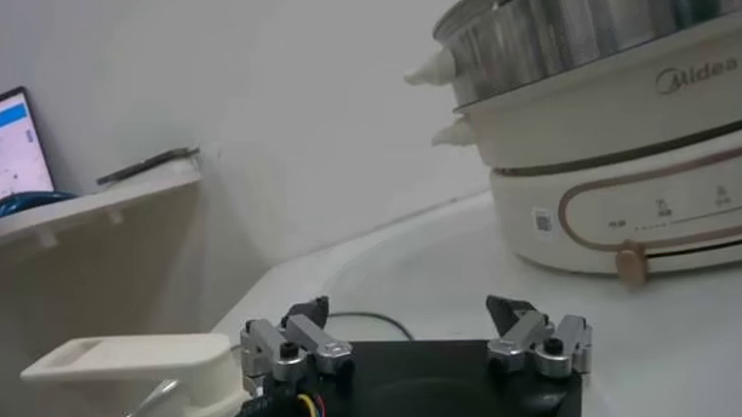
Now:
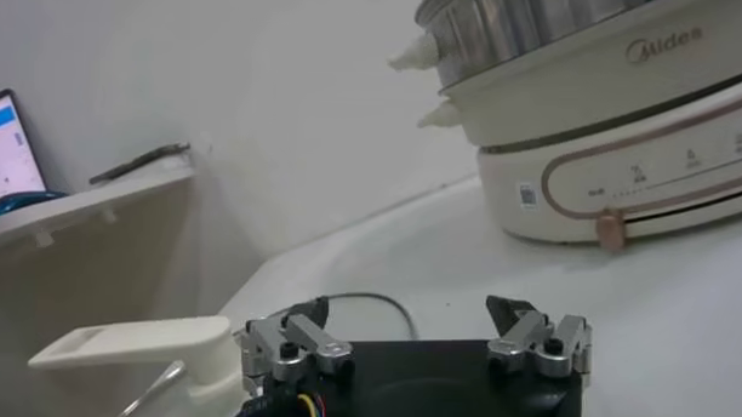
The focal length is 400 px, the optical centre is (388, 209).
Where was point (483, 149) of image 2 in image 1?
[497, 171]
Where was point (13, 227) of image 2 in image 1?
[18, 228]
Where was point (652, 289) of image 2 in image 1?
[675, 331]
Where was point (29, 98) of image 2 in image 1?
[40, 95]
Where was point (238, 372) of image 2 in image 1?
[237, 389]
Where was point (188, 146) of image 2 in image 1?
[197, 150]
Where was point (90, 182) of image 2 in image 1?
[98, 182]
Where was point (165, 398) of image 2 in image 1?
[160, 412]
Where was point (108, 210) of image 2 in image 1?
[114, 212]
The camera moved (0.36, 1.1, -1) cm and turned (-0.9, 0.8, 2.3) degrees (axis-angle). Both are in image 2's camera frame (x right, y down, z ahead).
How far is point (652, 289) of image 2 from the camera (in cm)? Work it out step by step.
Same point in image 1: (675, 331)
Lens distortion: small
With the camera's turn undone = (675, 331) rotated by (0.9, -0.8, -2.3) degrees = (670, 312)
Parallax in y = 312 − 289 = 23 px
Pixels from centre = 312 − 209 = 103 px
Depth = (focal length × move down − pixels from centre × move ahead) ÷ parallax = (400 × 1.1 − 103 × (-1)) ÷ 23 = (440 − (-103)) ÷ 23 = 543 ÷ 23 = 23.6 cm
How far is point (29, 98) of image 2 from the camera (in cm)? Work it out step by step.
Same point in image 1: (40, 95)
Lens distortion: small
With the camera's turn undone = (40, 95) rotated by (0.9, -0.8, -2.3) degrees = (24, 101)
Parallax in x = 24 − 29 = -5 px, too small to triangulate
Depth by eye ≈ 71.2 cm
